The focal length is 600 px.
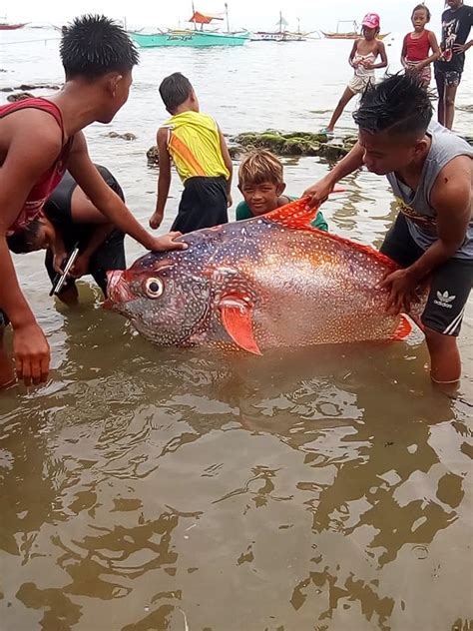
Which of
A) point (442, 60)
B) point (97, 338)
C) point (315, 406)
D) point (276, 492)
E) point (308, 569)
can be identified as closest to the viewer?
point (308, 569)

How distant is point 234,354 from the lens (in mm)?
3727

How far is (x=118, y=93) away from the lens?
2.95 m

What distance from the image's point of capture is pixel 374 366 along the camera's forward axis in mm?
3674

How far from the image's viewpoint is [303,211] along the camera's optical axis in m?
3.67

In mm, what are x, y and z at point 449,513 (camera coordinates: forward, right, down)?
(2504, 882, 820)

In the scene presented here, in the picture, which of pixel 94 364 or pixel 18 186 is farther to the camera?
pixel 94 364

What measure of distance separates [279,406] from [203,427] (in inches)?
17.9

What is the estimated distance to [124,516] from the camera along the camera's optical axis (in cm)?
248

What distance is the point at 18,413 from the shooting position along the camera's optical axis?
10.3 feet

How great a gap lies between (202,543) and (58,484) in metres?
0.74

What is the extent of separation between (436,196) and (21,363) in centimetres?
214

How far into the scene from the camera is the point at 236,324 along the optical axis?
3.46m

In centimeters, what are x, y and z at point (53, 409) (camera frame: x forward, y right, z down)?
(320, -97, 50)

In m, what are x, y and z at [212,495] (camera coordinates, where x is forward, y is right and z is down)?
(2.59, -0.10, 0.77)

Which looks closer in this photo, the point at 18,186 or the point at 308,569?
the point at 308,569

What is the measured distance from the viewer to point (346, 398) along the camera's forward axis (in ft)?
11.0

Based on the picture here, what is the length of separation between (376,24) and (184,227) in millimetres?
7346

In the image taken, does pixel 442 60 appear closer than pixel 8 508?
No

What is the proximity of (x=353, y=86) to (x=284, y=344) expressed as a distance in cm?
833

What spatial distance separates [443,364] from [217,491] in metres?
1.58

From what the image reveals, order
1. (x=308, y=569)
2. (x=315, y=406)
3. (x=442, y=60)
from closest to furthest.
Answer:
(x=308, y=569)
(x=315, y=406)
(x=442, y=60)

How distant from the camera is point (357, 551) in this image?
7.57ft
